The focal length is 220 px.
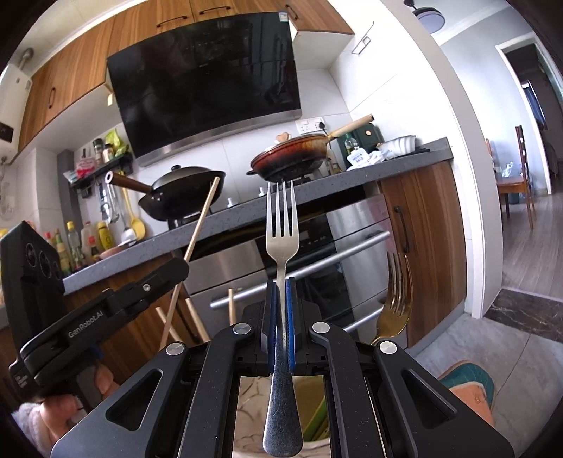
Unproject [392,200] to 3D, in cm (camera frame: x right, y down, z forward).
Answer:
(33.4, -9.6, 59.0)

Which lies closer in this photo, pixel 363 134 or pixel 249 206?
pixel 249 206

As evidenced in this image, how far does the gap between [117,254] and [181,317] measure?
22.2 centimetres

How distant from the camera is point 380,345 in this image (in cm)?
6.7

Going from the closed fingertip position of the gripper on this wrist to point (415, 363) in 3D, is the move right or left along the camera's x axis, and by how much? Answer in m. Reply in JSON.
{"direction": "right", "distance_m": 0.045}

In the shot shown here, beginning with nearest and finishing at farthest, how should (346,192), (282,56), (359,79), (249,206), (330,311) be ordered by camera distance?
(249,206) → (330,311) → (346,192) → (282,56) → (359,79)

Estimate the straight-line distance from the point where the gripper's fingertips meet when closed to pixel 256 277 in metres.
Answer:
0.395

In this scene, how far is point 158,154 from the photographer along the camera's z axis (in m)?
0.896

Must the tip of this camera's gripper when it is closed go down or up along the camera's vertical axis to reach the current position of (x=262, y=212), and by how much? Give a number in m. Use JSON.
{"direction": "up", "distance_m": 0.081}

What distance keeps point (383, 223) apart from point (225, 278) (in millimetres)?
462

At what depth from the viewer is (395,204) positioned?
59.4 cm

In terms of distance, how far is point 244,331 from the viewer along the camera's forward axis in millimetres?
77

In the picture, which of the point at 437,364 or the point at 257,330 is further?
the point at 437,364

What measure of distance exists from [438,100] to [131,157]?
4.702 feet

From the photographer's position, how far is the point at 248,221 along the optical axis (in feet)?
1.561

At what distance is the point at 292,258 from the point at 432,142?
2.526ft

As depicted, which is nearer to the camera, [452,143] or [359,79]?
[452,143]

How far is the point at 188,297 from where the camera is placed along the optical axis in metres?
0.480

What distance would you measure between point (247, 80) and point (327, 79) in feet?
1.940

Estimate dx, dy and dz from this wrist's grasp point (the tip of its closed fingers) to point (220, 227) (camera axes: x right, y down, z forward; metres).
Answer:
(-0.135, -0.048, 0.333)

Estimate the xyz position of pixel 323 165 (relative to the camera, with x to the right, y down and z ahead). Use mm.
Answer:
(177, -287, 887)

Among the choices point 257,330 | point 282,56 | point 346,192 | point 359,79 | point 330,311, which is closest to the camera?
point 257,330

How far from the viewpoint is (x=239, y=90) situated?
33.93 inches

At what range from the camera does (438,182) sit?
64.4 cm

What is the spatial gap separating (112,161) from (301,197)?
0.954 meters

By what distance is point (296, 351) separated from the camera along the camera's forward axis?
0.070 meters

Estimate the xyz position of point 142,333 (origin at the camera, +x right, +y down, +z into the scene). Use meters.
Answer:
(-0.376, 0.270, 0.450)
